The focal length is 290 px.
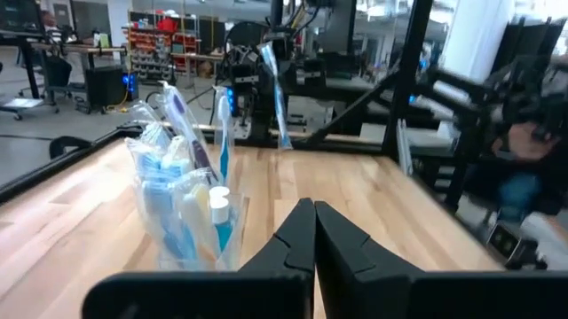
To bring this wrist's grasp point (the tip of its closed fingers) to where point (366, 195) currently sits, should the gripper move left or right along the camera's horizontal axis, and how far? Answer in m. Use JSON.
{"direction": "right", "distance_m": 0.120}

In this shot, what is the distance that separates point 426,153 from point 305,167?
0.974ft

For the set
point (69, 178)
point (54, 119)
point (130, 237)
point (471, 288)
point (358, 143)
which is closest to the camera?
point (471, 288)

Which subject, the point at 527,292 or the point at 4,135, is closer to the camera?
the point at 527,292

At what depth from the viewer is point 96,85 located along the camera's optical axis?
341.5 cm

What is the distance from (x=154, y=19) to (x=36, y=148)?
210.3cm

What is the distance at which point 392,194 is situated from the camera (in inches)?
18.63

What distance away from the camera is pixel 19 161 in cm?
221.9

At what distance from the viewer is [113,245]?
337 mm

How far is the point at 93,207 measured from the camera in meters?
0.402

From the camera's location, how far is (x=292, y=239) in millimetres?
73

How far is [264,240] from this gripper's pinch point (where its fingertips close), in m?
0.263

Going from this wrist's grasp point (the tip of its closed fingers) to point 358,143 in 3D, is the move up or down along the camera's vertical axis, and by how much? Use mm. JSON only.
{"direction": "up", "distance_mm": 64}

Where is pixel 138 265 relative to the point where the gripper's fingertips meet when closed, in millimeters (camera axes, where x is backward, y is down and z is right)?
(-202, 94, -172)

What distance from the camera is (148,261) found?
0.316 metres

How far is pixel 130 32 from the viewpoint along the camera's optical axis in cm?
364.7

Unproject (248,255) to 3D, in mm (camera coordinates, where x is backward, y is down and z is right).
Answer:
(-334, 109, -44)

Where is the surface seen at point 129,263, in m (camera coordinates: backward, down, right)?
(-0.312, 0.111, -0.172)

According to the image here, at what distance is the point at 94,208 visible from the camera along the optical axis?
0.400 metres

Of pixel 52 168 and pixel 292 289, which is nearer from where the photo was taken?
pixel 292 289

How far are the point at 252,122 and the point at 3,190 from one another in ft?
1.390

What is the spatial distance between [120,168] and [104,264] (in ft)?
0.802

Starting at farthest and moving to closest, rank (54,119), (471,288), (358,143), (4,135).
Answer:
(54,119) → (4,135) → (358,143) → (471,288)

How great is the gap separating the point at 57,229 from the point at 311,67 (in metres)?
0.478

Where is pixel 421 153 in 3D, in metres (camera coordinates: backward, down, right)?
(-0.645, -0.019, 0.303)

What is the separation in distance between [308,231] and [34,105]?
14.511 feet

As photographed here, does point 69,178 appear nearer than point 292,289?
No
